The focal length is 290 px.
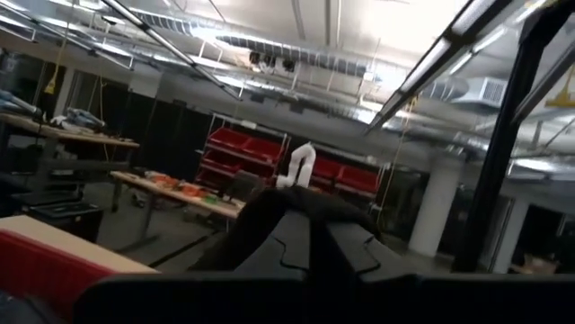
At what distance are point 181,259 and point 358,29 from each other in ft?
10.459

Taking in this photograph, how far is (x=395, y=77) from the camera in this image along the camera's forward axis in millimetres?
3726

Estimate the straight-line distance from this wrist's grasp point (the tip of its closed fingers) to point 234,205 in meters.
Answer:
3.007

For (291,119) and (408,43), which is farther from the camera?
(291,119)

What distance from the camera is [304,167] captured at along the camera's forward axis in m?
2.711

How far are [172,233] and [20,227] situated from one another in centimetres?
272.8

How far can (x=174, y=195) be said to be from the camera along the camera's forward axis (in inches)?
110.12

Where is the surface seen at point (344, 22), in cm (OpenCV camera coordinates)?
(61.7, -158.5, 324.2)

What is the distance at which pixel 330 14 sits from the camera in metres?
3.167

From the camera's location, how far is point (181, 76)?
502.4cm

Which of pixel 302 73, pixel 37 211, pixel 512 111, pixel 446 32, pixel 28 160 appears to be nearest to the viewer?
pixel 512 111

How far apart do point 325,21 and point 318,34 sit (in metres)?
0.320

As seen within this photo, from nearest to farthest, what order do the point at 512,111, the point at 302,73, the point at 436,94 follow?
1. the point at 512,111
2. the point at 436,94
3. the point at 302,73

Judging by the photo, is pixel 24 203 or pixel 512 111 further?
pixel 24 203

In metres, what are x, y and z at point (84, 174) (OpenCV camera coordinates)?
(-2.341, 0.109, 3.295)

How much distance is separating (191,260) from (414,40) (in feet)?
11.110

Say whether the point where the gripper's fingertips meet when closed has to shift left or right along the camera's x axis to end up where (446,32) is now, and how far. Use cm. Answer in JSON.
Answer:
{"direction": "right", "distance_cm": 87.4}

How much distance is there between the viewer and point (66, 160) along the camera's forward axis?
3074mm

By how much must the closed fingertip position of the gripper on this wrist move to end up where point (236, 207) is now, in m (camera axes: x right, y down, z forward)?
(-0.560, 0.426, 2.922)

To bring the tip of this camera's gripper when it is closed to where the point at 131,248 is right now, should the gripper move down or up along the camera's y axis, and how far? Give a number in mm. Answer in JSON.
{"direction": "down", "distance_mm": 835}

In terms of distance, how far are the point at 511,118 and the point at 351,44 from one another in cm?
334.4

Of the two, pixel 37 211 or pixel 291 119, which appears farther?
pixel 291 119

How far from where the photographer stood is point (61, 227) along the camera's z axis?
2.124 meters

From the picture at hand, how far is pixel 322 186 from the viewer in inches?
167.89

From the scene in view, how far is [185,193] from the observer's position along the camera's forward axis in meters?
2.918

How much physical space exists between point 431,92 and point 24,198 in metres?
4.294

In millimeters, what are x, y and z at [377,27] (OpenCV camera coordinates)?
(955, -1482, 3127)
